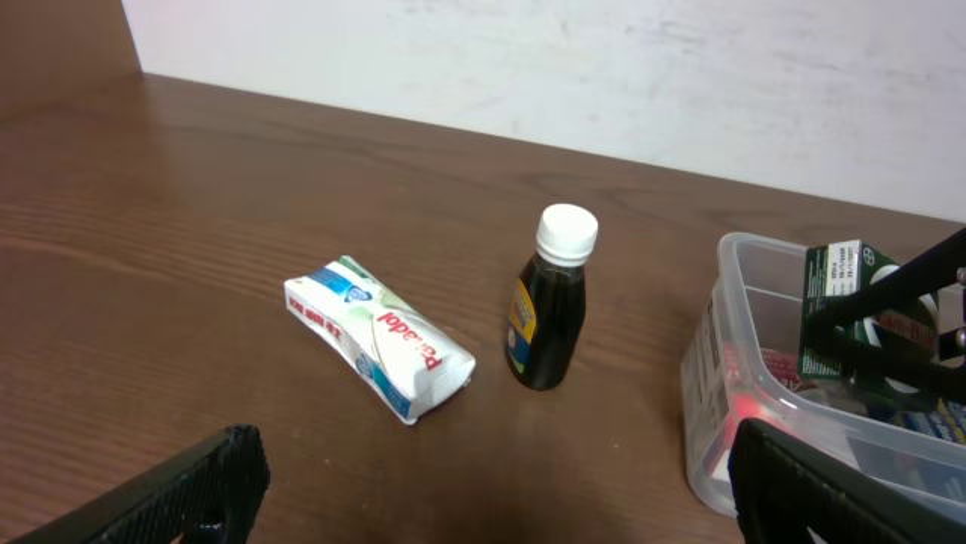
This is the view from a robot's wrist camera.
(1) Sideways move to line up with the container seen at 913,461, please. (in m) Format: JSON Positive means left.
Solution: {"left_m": -0.162}
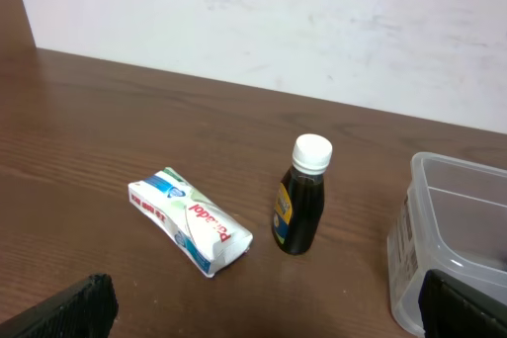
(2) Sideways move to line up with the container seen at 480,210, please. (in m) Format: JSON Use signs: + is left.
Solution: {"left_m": -0.206}
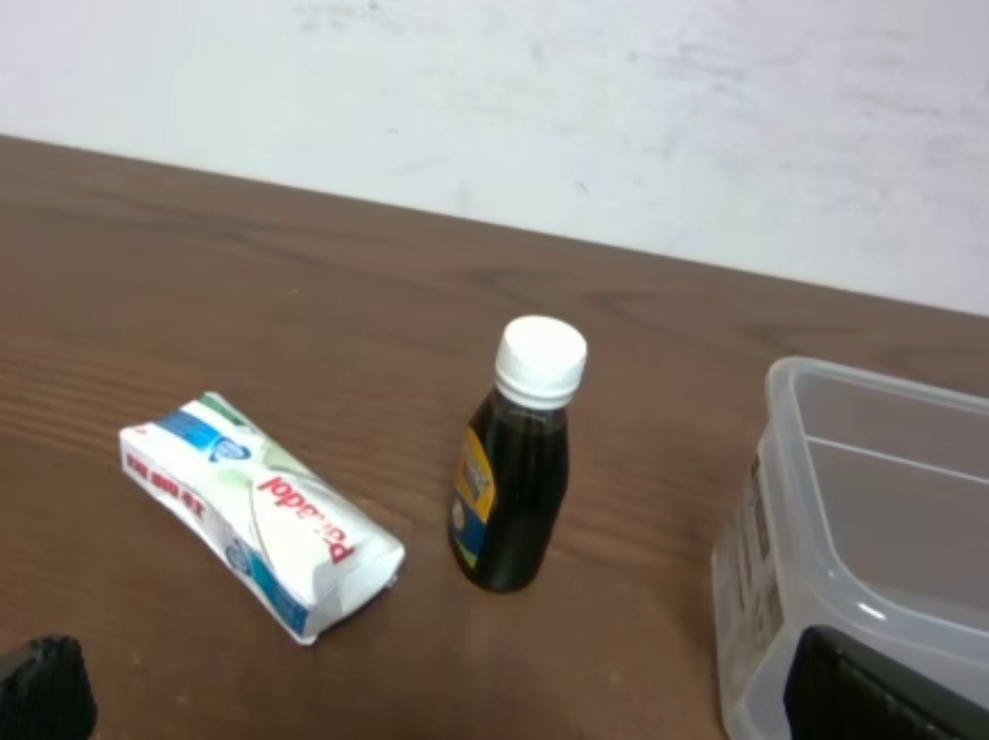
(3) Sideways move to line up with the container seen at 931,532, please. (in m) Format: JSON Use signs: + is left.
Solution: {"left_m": -0.215}
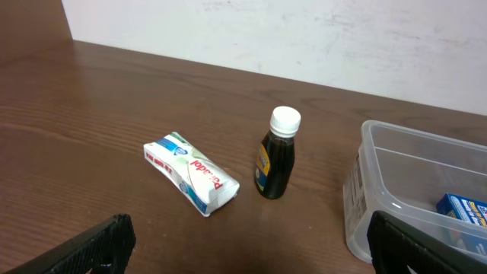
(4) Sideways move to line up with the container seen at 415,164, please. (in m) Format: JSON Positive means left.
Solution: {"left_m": -0.206}
